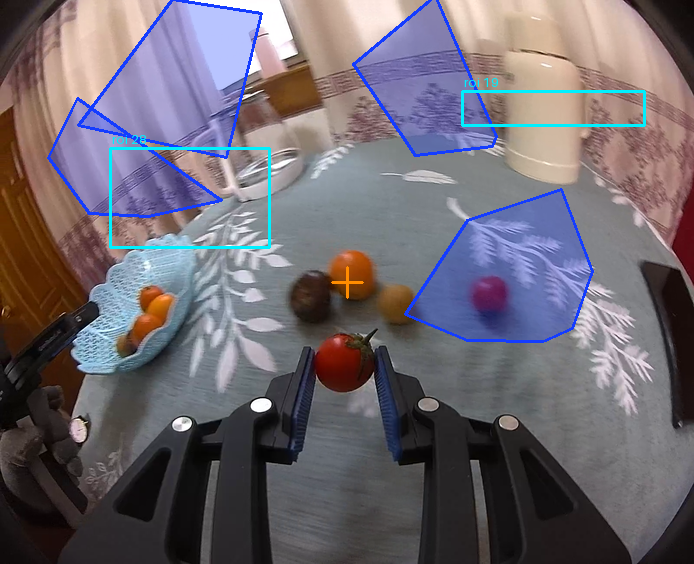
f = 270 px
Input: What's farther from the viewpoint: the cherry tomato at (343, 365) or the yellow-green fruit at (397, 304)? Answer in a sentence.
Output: It's the yellow-green fruit.
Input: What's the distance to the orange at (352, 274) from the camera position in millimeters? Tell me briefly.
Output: Estimated at 202 mm.
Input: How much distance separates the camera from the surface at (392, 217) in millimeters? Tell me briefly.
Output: Around 283 mm.
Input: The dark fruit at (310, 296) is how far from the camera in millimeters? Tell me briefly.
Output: Roughly 199 mm from the viewpoint.
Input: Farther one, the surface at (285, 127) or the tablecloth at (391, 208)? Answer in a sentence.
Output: My answer is the surface at (285, 127).
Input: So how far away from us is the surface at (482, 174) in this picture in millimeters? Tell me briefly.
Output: 305 mm from the camera.
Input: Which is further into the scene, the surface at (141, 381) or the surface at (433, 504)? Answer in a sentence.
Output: It would be the surface at (141, 381).
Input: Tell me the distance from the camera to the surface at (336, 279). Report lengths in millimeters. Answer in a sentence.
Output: Its depth is about 205 mm.
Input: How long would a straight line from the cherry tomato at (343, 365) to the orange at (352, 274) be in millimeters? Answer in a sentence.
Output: My estimate is 103 mm.
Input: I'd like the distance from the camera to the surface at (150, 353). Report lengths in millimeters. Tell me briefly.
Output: About 198 mm.
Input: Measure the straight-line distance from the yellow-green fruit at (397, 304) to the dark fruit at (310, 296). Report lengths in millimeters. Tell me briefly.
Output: 65 mm or so.
